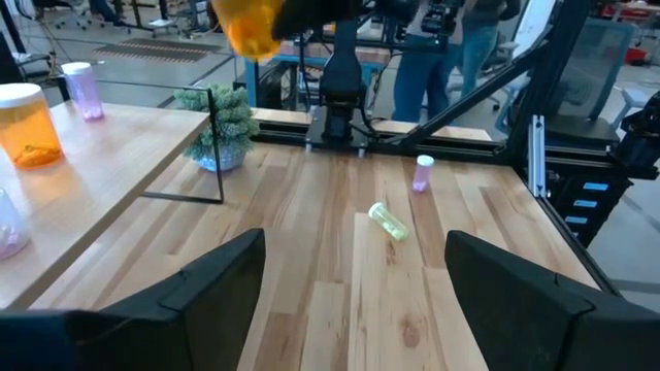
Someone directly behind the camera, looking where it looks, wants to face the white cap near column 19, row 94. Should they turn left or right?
left
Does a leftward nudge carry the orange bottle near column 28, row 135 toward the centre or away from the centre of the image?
away from the centre
